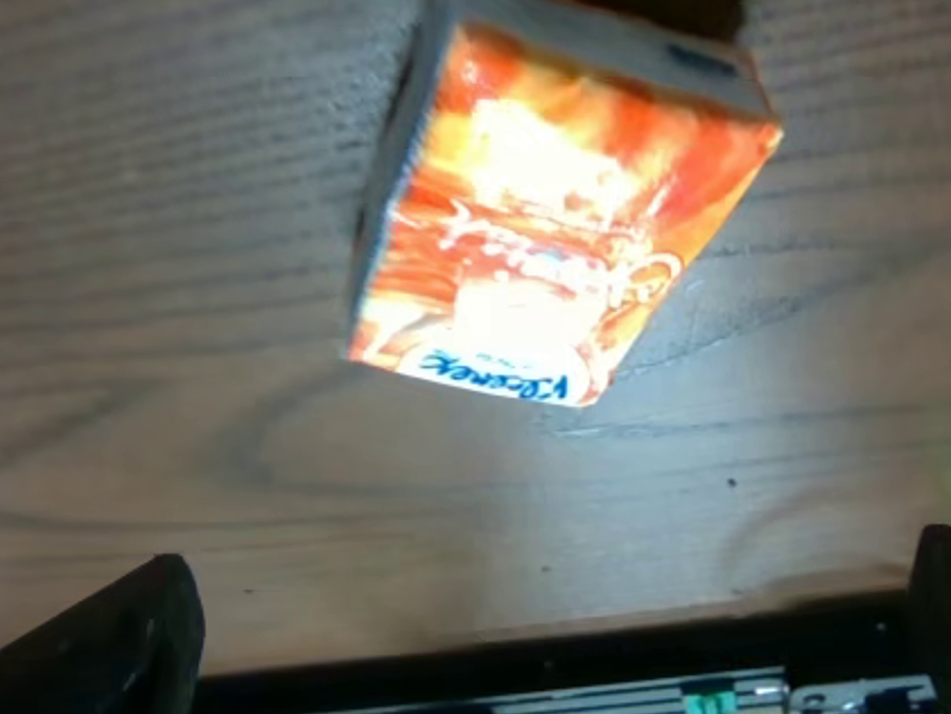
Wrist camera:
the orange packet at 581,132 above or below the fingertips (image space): above
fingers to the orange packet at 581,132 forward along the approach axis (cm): 3.3
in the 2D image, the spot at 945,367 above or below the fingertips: above
